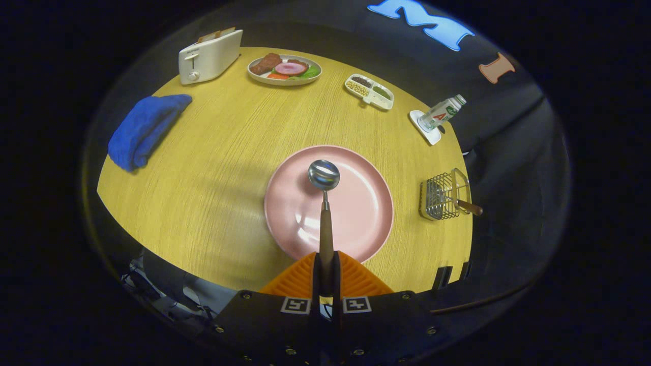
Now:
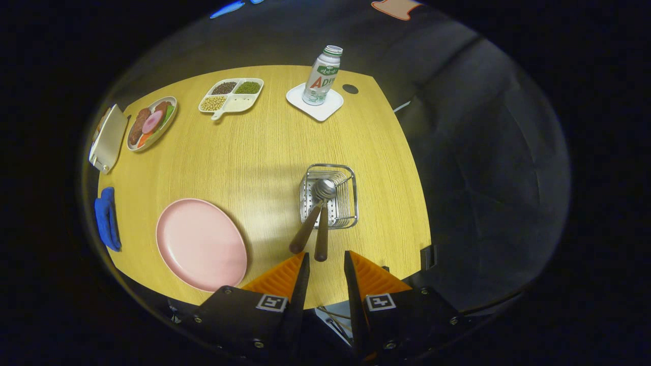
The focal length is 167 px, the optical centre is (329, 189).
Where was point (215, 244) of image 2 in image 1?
[353, 205]
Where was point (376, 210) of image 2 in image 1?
[452, 220]
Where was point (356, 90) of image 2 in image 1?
[444, 131]
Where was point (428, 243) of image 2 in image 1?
[468, 260]
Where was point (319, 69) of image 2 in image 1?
[447, 108]
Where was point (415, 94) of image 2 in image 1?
[473, 147]
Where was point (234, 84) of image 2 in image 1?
[370, 83]
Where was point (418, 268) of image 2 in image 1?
[459, 278]
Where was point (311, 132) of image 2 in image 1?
[425, 149]
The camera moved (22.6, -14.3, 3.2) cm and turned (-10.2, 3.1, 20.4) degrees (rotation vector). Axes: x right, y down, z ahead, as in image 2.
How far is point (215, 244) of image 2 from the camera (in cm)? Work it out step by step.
Match in image 1: (353, 205)
Lens distortion: too large to triangulate
Depth by eye ≈ 23.2 cm
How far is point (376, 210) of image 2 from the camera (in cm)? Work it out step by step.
Match in image 1: (452, 220)
Lens distortion: too large to triangulate
Depth by eye ≈ 36.1 cm
